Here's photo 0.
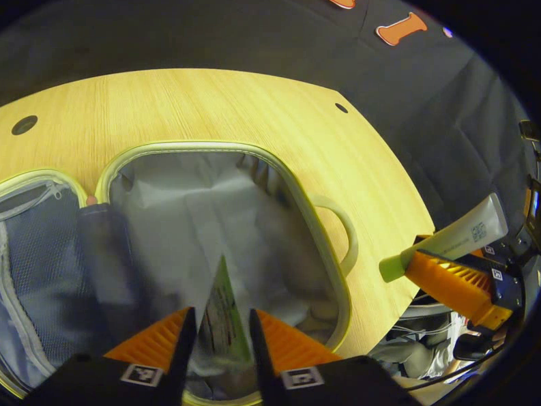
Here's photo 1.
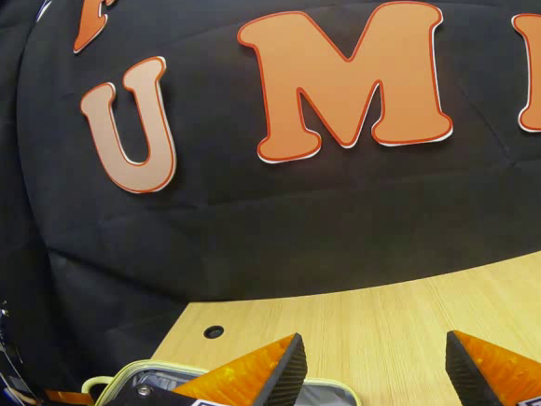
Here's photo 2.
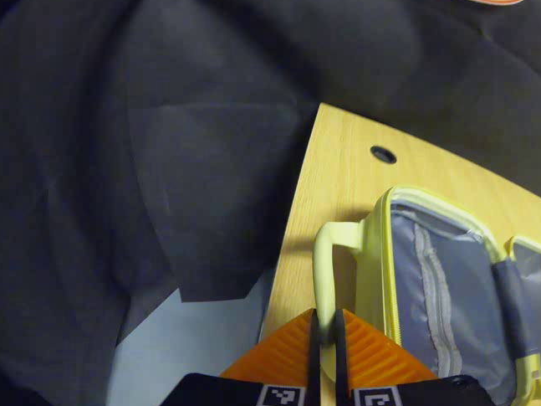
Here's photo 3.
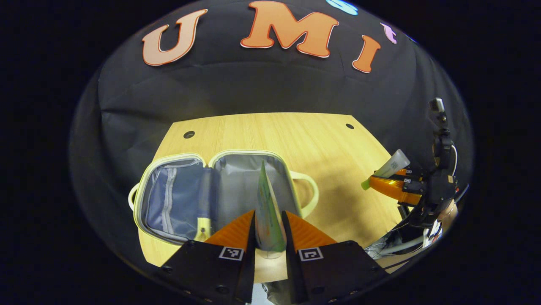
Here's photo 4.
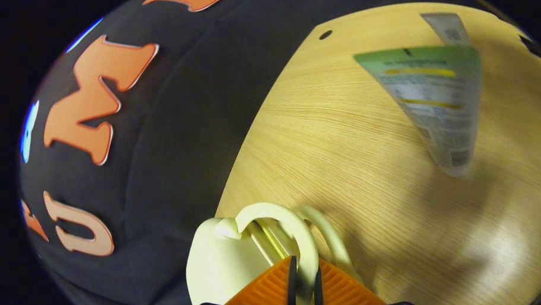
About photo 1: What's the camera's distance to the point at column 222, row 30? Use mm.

roughly 478 mm

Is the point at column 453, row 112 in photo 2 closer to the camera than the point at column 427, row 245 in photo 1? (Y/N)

Y

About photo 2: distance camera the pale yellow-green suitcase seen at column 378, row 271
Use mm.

roughly 200 mm

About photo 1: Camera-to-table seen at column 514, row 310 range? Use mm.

roughly 415 mm

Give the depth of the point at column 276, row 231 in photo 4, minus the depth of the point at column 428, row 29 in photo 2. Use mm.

-141 mm

